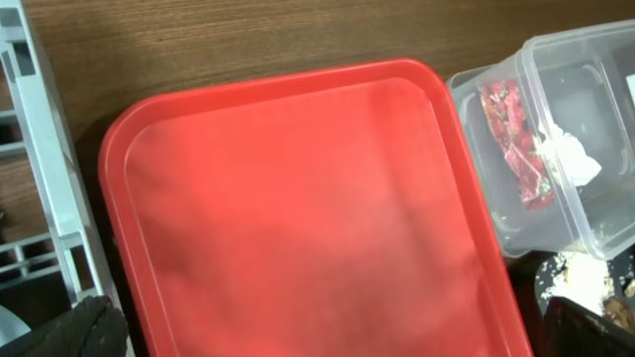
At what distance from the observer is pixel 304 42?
357 mm

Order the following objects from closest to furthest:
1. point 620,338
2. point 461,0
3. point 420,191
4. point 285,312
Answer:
point 620,338, point 285,312, point 420,191, point 461,0

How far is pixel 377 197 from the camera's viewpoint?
36.1cm

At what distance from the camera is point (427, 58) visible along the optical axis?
416mm

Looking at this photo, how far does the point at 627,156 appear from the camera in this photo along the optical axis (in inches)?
21.46

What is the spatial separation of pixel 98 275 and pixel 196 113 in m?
0.146

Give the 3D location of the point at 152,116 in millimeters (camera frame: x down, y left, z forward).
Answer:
(-41, 107, 286)

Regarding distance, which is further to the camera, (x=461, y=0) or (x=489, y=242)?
(x=461, y=0)

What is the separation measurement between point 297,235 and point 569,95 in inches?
15.50

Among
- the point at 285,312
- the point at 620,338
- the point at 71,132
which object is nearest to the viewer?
the point at 620,338

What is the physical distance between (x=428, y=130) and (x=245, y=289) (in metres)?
0.216

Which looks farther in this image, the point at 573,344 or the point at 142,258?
the point at 142,258

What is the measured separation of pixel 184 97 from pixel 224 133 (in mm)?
37

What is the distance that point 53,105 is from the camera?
199 mm

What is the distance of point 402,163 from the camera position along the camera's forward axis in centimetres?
37.8

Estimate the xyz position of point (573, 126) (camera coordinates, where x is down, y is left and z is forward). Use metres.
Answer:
(-0.061, -0.304, 0.501)

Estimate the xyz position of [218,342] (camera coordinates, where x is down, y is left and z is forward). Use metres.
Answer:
(0.106, 0.064, 0.286)

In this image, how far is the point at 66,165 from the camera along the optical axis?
18.7cm

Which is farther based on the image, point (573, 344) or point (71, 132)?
point (71, 132)

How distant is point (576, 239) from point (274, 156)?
0.796ft

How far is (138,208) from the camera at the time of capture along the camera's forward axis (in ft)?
0.912

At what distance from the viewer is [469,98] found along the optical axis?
1.388 feet

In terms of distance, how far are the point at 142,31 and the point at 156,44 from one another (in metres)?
0.012
